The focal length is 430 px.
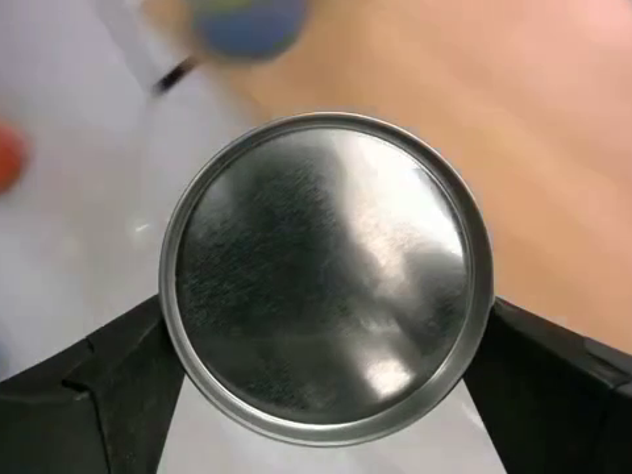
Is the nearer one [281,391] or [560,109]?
[281,391]

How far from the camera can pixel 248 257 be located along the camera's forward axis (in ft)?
0.28

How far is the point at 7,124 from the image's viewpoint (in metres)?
0.37

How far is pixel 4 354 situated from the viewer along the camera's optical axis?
1.087 ft

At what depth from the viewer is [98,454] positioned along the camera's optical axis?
0.197 feet

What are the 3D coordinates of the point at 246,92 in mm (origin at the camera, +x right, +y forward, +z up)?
(-37, 226, 77)

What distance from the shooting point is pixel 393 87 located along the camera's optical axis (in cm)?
23.0

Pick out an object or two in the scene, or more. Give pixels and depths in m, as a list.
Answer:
- can (325, 275): 0.087 m

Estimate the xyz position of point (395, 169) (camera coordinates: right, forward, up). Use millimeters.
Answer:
(16, 89, 14)

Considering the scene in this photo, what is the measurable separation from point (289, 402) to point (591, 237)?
0.661ft

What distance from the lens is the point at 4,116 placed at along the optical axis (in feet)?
1.22

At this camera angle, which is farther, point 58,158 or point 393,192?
point 58,158

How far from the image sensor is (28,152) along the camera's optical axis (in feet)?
1.20

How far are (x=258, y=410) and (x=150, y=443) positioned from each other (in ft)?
0.07

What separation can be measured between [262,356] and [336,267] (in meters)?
0.02

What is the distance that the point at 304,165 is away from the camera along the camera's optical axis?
3.51 inches

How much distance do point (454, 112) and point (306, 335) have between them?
183 mm
